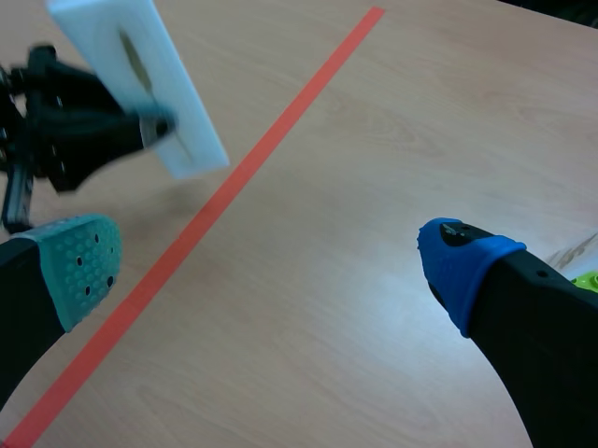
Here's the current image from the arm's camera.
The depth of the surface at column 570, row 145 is 38.2 cm.
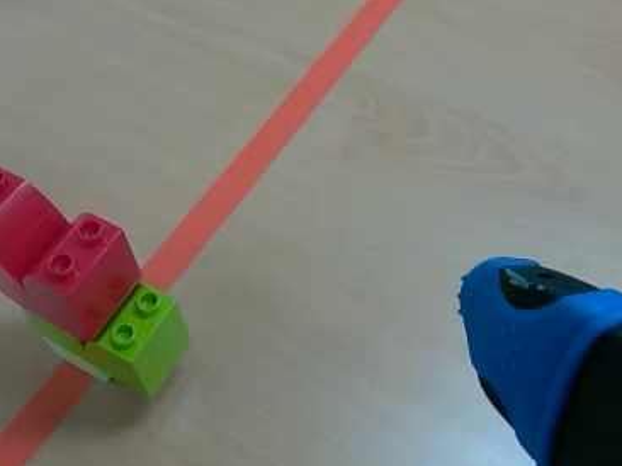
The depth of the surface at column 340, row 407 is 30.2 cm.
